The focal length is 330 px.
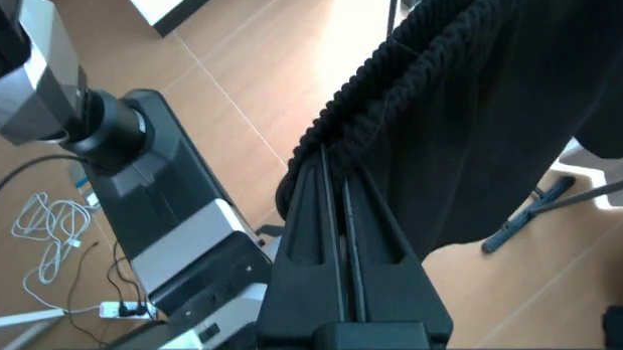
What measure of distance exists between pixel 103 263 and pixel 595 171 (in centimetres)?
195.8

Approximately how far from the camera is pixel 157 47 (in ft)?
5.496

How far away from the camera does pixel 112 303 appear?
1.334 m

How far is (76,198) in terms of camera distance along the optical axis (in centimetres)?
149.6

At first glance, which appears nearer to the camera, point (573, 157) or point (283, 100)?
point (573, 157)

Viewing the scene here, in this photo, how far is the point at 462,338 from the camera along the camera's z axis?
43.91 inches

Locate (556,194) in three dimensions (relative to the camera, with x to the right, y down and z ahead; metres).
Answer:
(0.883, 0.070, 1.169)

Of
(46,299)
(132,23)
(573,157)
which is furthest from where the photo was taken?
(132,23)

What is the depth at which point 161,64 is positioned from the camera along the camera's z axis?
164.0 cm

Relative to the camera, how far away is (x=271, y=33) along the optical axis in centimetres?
159.0

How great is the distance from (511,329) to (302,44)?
1428 millimetres

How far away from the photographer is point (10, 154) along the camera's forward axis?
62.77 inches

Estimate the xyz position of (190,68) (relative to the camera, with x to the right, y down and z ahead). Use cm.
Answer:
(-60.1, -53.0, 160.4)

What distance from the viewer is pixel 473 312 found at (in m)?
1.130

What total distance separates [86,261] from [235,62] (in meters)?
1.138

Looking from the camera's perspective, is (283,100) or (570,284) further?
(283,100)

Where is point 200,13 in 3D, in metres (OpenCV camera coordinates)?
(-0.582, -0.852, 1.690)

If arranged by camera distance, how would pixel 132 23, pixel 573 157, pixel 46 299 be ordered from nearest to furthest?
pixel 573 157 < pixel 46 299 < pixel 132 23

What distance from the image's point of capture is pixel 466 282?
1158 millimetres

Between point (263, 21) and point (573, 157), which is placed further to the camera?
point (263, 21)

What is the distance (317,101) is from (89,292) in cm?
130.0

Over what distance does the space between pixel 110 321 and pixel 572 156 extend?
6.046ft

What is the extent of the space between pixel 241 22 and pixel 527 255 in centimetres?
162.1
